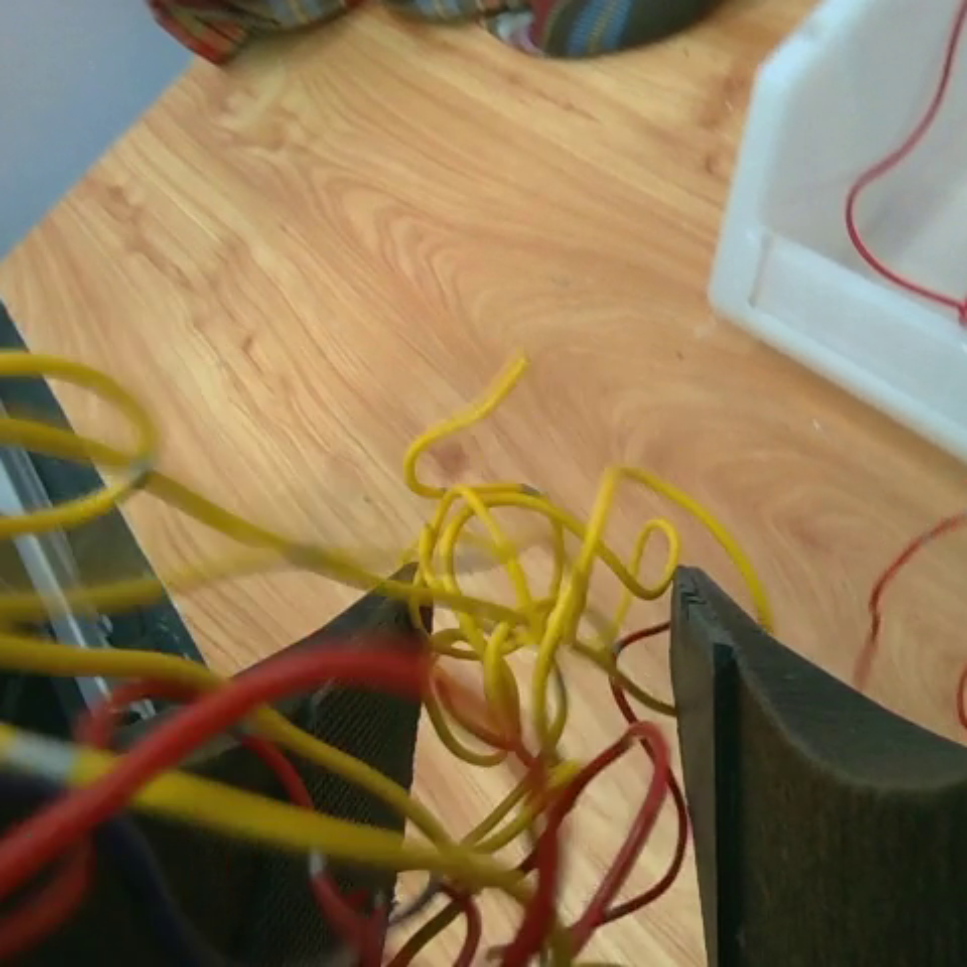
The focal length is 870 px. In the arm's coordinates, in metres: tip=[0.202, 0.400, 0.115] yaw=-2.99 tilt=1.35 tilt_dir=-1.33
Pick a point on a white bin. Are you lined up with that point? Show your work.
White bin: at (824, 140)
Going straight down, the gripper lands at: (710, 711)
Error right in the picture ≈ 0.055 m
Error up in the picture ≈ 0.134 m
Picture right, in the arm's axes = (cos(yaw), sin(yaw)) = (cos(-2.99), sin(-2.99)) = (-0.989, -0.151)
Picture up, in the arm's axes = (-sin(yaw), cos(yaw)) = (0.151, -0.989)
Move = error right × picture right + error up × picture up = 0.055 × (-0.989, -0.151) + 0.134 × (0.151, -0.989) = (-0.034, -0.141) m
Goal = tip + move = (0.202, 0.400) + (-0.034, -0.141) = (0.168, 0.259) m
Distance to move = √((-0.034)² + (-0.141)²) = 0.145 m
Lined up (within 0.02 m)? 0.145 ≥ 0.02, so no
